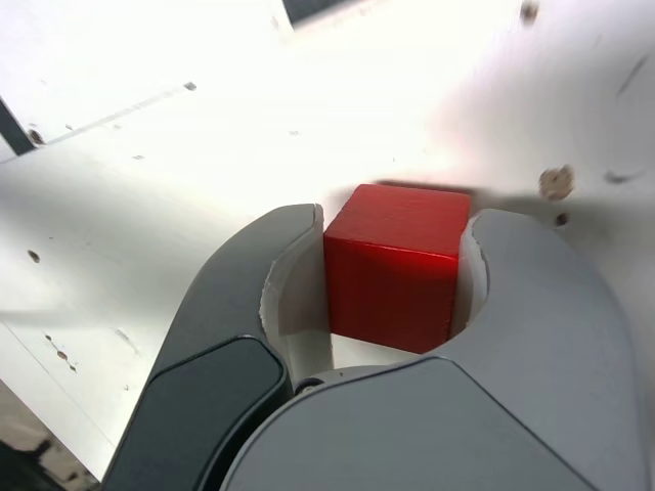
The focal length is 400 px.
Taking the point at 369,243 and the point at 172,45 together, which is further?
the point at 172,45

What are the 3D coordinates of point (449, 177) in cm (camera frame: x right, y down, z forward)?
(4.7, -2.6, 15.0)

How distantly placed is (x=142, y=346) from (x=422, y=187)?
24.1 centimetres

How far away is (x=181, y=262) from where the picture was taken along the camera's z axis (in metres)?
0.23

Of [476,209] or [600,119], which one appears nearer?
[600,119]

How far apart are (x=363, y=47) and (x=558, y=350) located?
0.12 meters

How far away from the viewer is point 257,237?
10.3 centimetres

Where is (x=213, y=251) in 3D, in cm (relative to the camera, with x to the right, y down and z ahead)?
(-6.0, 0.3, 21.5)

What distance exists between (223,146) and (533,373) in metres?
0.15

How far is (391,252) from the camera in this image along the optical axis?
111 mm

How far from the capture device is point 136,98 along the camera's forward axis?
0.18 metres

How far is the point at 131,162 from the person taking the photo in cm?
20.0

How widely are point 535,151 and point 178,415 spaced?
13.3 centimetres

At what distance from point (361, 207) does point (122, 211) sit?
0.507 feet

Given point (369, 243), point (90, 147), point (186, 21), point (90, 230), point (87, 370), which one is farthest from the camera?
point (87, 370)

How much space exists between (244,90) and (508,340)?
5.40 inches

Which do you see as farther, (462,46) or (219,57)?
(219,57)

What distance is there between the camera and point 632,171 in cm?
12.8

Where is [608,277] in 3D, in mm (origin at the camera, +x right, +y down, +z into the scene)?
(108, 12, 150)

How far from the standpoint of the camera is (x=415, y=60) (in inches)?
5.23

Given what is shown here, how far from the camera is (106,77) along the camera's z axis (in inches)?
7.01

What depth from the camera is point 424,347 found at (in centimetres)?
12.4

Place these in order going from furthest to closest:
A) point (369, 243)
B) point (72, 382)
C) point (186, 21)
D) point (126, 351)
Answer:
point (72, 382) > point (126, 351) > point (186, 21) > point (369, 243)
